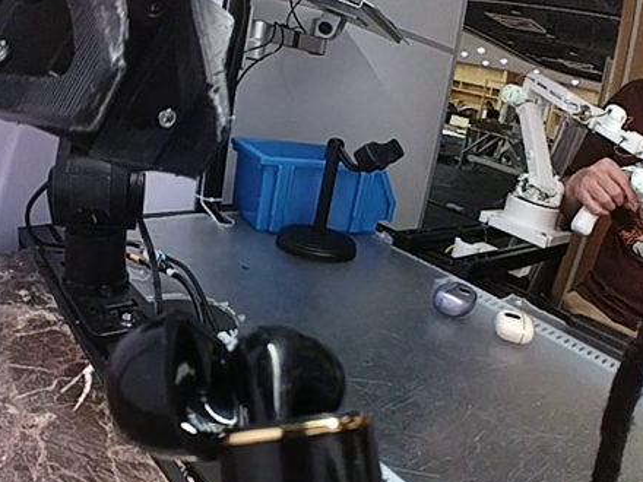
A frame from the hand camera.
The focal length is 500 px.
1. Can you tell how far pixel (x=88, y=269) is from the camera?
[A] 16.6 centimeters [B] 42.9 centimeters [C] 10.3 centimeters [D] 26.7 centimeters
B
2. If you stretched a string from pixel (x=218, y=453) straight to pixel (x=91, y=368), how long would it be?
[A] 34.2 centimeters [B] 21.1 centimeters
A
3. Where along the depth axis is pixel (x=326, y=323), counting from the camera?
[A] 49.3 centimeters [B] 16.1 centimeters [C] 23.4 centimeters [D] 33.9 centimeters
A
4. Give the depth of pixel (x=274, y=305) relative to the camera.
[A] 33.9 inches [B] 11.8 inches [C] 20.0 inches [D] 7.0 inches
C
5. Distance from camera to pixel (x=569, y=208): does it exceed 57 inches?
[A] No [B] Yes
A
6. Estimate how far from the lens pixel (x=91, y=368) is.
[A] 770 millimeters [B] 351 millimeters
B
